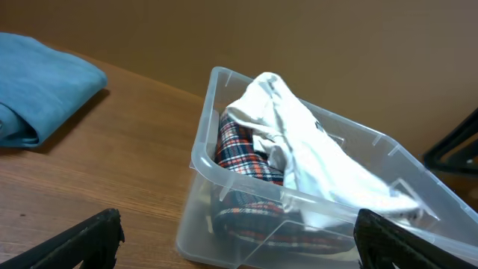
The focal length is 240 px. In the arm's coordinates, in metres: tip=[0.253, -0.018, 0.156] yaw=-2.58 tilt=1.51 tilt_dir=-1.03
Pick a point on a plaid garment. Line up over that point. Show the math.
Plaid garment: at (239, 149)
Where the gripper would land: below the picture
Error right in the picture ≈ 0.034 m
Error up in the picture ≈ 0.185 m
Picture right, in the arm's axes = (cos(yaw), sin(yaw)) = (cos(-2.58), sin(-2.58)) = (-0.846, -0.533)
Picture up, in the arm's axes = (-sin(yaw), cos(yaw)) = (0.533, -0.846)
Move = error right · picture right + error up · picture up = 0.034 · (-0.846, -0.533) + 0.185 · (0.533, -0.846) = (0.070, -0.175) m
New position = tip + move = (0.253, -0.018) + (0.070, -0.175) = (0.323, -0.193) m
Length of the move = √(0.070² + (-0.175)²) = 0.188 m
Lined up before moving (within 0.02 m)? 0.188 ≥ 0.02, so no
